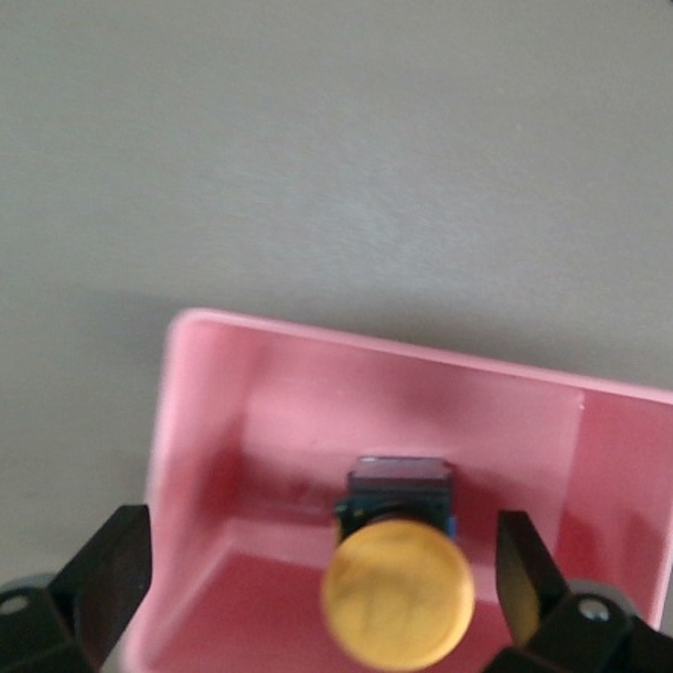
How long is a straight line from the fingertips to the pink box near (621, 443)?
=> 101 millimetres.
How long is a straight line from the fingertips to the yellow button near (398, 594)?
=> 27 millimetres.
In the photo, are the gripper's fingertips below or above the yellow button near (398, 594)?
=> Above.
